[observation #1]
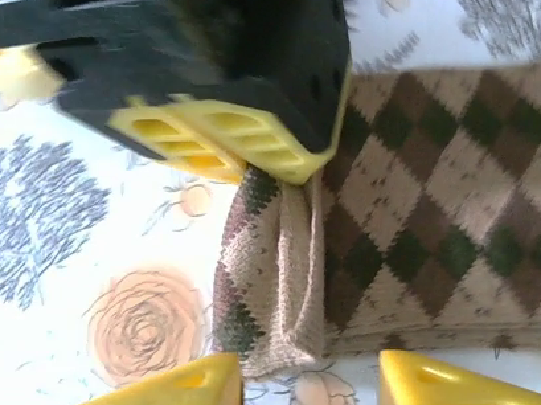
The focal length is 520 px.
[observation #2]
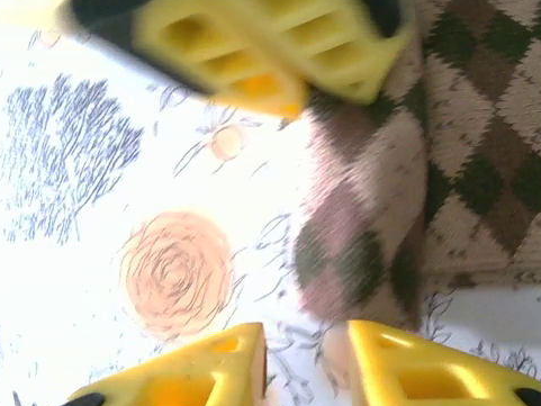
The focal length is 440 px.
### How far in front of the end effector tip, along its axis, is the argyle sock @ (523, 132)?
Depth-wise, along the approach, the argyle sock @ (523, 132) lies in front of the fingers by 39 millimetres.

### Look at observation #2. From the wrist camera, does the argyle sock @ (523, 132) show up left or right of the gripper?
Relative to the gripper, the argyle sock @ (523, 132) is on the right.

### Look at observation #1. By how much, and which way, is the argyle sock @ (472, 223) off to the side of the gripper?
With respect to the gripper tips, the lateral displacement of the argyle sock @ (472, 223) is 49 millimetres right.

